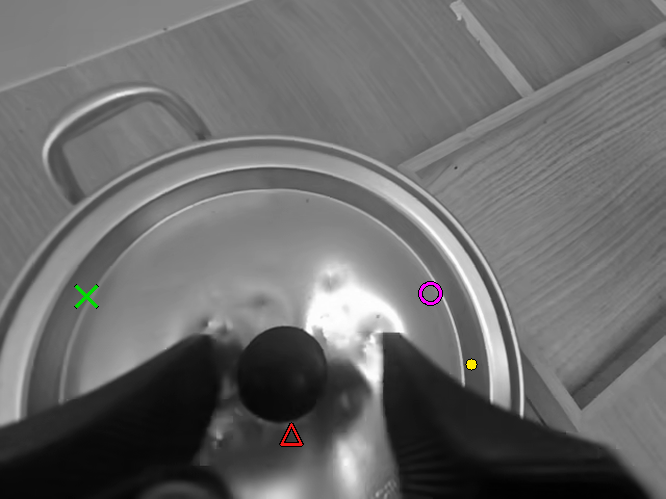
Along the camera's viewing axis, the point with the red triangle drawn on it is 12.4 centimetres out.
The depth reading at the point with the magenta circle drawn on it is 15.0 centimetres.
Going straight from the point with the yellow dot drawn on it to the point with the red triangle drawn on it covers 6.8 centimetres.
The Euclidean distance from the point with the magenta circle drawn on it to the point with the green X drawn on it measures 11.7 centimetres.
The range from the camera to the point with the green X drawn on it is 13.0 centimetres.
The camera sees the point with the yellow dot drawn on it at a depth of 14.6 centimetres.
